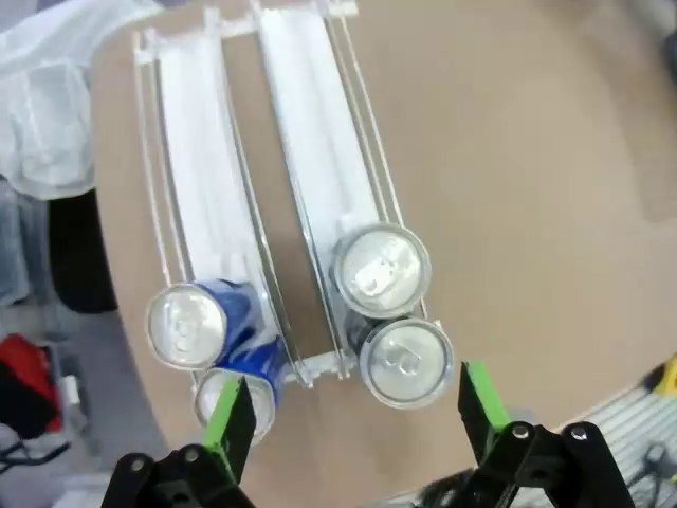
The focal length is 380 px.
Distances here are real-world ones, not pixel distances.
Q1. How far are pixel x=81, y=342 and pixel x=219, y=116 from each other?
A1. 128 centimeters

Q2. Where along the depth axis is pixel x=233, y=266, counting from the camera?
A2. 34 centimeters

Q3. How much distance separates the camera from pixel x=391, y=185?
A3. 36 centimeters

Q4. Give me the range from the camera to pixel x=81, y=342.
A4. 119 centimeters

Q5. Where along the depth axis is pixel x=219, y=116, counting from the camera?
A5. 34 centimeters

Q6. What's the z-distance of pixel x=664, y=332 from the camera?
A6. 39 centimeters

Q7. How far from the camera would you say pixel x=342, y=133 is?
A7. 35 centimeters

